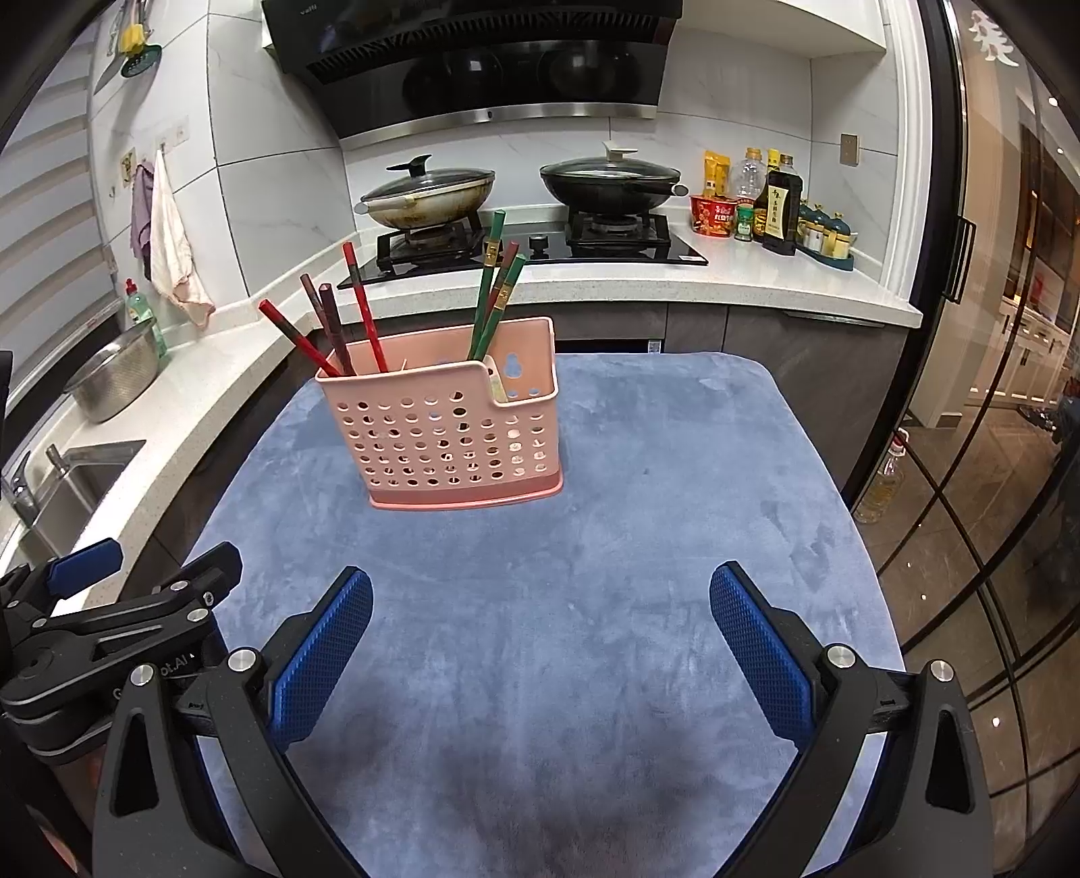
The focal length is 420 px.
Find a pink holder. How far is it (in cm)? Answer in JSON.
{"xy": [429, 437], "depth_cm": 31.9}
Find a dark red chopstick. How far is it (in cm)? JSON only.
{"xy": [268, 309], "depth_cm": 22.5}
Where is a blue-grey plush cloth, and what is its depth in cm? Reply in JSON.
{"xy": [541, 702], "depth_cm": 24.1}
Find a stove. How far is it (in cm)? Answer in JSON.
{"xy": [582, 236], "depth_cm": 83.8}
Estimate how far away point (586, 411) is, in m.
0.46
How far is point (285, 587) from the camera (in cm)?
31.0
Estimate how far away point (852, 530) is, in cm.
31.3
